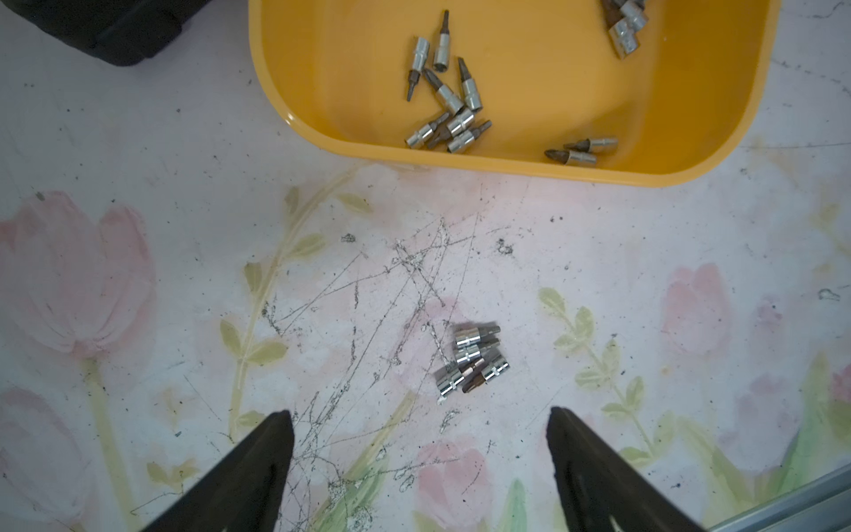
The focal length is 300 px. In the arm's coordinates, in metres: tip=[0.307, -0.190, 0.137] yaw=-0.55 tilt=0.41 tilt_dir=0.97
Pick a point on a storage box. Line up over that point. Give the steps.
Storage box: pixel (552, 83)
Spot straight below the gripper: (416, 323)
Gap right in the image: about 0.093 m
Gap up in the image: about 0.154 m
Image right, in the arm's axes = (cos(yaw), sin(yaw)) = (cos(-0.55), sin(-0.55)) = (0.853, -0.523)
Image up, in the arm's axes = (-sin(yaw), cos(yaw)) = (0.523, 0.853)
Move = gap right * image right + gap up * image up = 0.093 * (0.853, -0.523) + 0.154 * (0.523, 0.853) = (0.160, 0.083) m
Target = tip + move = (0.307, -0.190) + (0.160, 0.083) = (0.467, -0.107) m
Distance to move = sqrt(0.160^2 + 0.083^2) = 0.180 m
Lined up before moving (within 0.02 m)? 0.180 >= 0.02, so no
